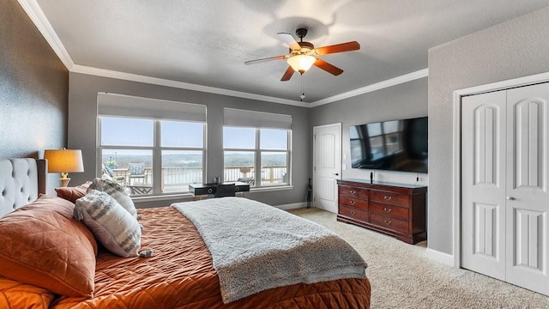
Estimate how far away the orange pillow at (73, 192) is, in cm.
184.1
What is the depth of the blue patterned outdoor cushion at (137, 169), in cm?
437.9
